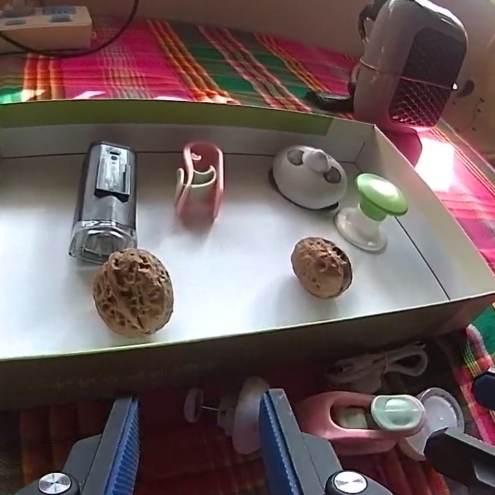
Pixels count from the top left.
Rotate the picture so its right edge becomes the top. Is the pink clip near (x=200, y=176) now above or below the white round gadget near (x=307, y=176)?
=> Below.
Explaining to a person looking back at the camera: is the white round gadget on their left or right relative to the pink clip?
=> Left.
